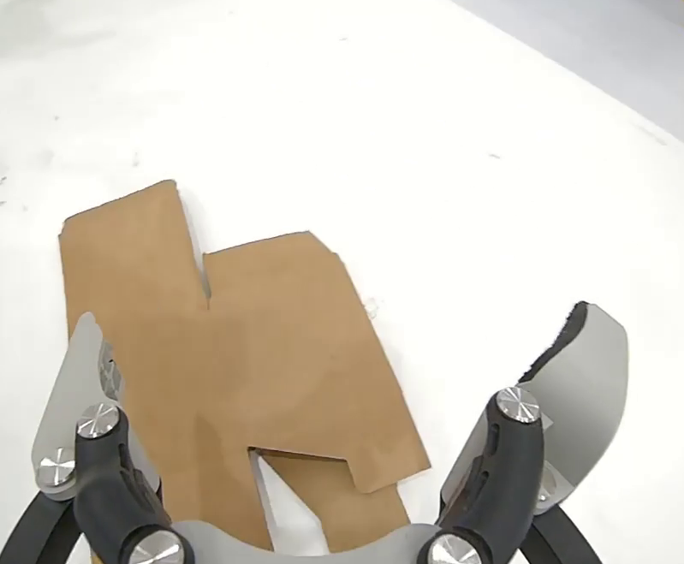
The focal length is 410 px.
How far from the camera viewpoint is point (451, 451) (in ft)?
0.688

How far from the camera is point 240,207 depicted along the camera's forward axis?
0.900 ft

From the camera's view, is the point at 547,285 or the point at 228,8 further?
the point at 228,8

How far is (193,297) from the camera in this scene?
238 mm

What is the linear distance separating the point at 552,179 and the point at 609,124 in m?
0.094

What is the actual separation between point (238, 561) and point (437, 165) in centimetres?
29.0

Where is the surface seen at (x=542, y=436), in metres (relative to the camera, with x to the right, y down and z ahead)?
(0.039, 0.031, 0.083)

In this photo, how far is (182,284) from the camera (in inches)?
9.48

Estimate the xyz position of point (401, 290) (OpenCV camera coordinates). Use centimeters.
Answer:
(3.3, 0.6, 25.4)

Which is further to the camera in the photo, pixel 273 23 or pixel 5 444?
pixel 273 23

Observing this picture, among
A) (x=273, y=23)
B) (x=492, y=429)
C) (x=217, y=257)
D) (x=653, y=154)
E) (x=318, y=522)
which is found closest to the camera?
(x=492, y=429)

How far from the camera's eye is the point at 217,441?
0.658 feet

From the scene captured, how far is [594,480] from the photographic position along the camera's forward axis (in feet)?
0.683

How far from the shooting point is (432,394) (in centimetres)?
22.3

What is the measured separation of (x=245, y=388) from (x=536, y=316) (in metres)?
0.174

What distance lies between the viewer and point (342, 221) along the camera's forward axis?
0.905 feet

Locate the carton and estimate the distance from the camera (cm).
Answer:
(238, 357), 22.2 cm

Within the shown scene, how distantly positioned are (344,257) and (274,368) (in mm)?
82
